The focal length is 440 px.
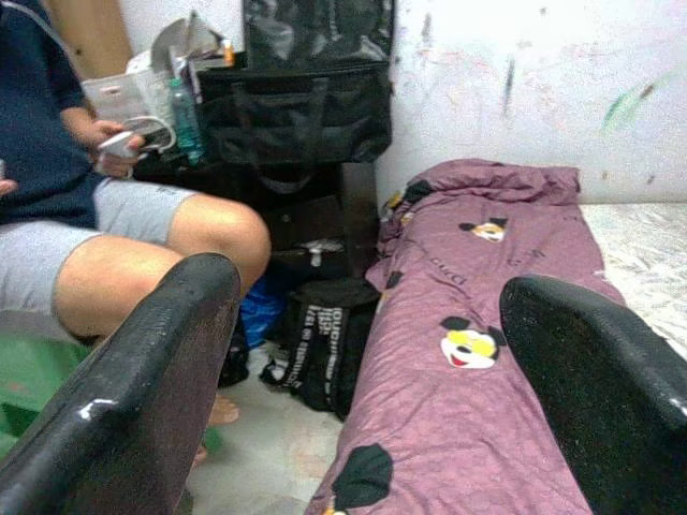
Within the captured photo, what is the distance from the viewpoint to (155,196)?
789 millimetres

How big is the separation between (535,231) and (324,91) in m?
0.60

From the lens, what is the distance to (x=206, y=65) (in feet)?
4.05

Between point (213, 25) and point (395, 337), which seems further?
point (213, 25)

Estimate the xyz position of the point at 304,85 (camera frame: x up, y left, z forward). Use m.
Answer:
(0.368, 0.086, 0.941)

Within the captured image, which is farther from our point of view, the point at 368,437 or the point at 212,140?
the point at 212,140

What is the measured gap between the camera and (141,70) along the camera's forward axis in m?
1.18

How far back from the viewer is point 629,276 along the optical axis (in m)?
0.90

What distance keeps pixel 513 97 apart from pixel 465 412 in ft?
3.17

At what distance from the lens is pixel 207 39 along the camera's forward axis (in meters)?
1.31

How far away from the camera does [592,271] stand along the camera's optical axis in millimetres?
869

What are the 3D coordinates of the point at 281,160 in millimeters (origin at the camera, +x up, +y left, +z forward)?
(219, 143, 1005)

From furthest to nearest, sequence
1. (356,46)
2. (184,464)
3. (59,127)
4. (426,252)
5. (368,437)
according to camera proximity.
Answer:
(356,46)
(426,252)
(59,127)
(368,437)
(184,464)

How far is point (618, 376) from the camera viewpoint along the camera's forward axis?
65 mm

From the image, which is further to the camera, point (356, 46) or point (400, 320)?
point (356, 46)

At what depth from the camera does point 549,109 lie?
121.9 centimetres

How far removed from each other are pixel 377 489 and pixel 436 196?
0.93m

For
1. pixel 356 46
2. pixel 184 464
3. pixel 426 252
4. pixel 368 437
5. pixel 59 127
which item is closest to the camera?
pixel 184 464

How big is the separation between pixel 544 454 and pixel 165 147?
1145mm

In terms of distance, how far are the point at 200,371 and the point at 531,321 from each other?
0.219 ft

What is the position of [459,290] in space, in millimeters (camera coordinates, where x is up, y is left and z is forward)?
(-70, -235, 883)

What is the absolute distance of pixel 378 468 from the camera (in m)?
0.54

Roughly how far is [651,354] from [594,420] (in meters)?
0.01
